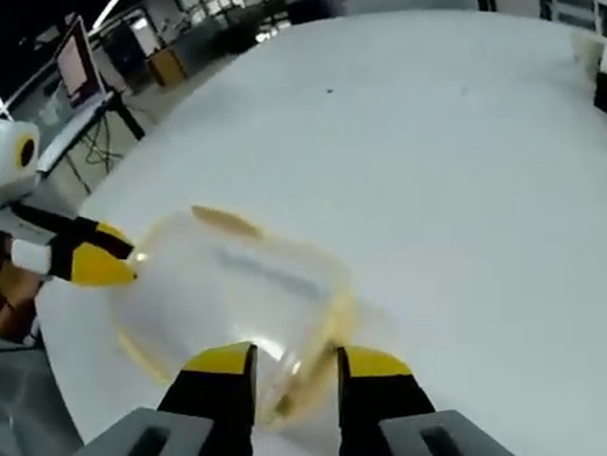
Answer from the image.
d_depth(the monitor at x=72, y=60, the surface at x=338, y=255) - 11 inches
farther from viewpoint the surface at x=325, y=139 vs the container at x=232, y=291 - the surface at x=325, y=139
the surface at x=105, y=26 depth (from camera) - 142 inches
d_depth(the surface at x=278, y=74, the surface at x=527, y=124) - 13 inches
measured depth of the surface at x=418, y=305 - 7 inches
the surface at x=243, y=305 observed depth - 9 inches
